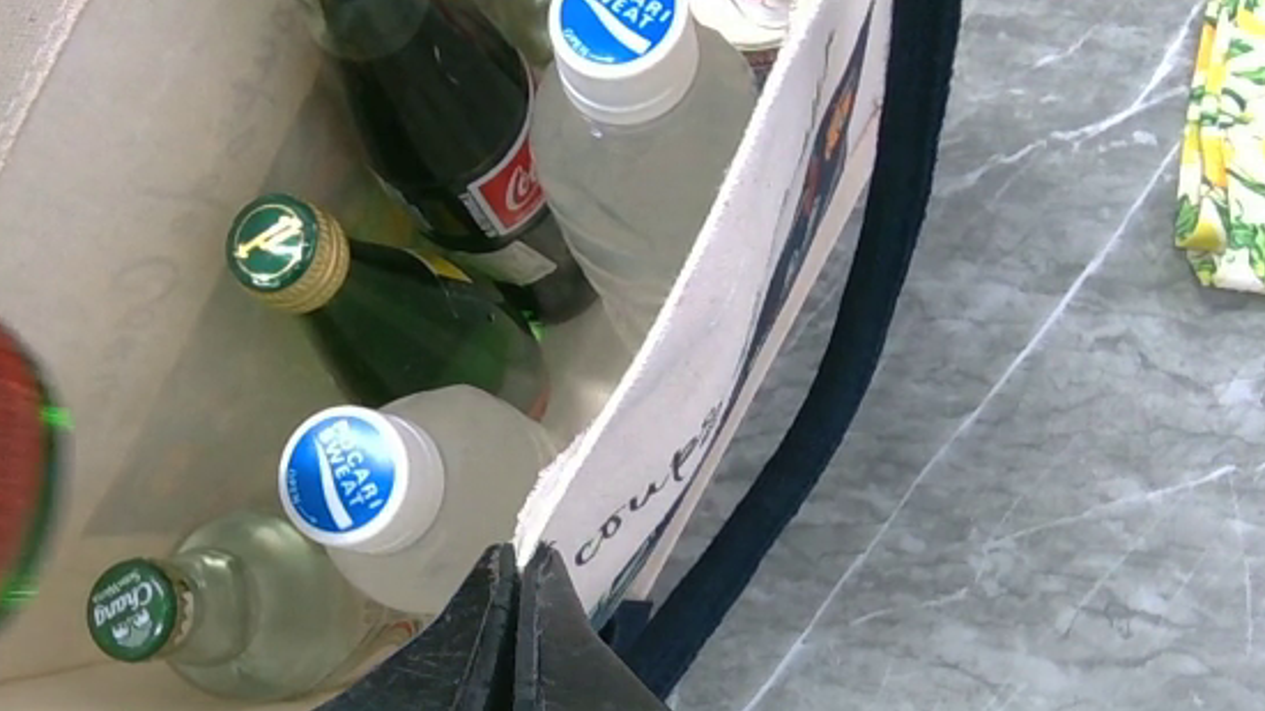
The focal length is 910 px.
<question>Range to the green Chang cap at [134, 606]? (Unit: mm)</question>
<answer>Roughly 238 mm.</answer>
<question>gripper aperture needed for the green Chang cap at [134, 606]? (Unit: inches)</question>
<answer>Roughly 1.0 in.</answer>
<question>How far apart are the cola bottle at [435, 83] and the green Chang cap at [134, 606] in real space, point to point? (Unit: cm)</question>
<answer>Roughly 15.6 cm.</answer>
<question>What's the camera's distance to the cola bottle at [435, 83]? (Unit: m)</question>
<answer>Roughly 0.227 m.</answer>
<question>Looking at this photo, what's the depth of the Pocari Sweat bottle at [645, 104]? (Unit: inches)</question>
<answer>Roughly 7.8 in.</answer>
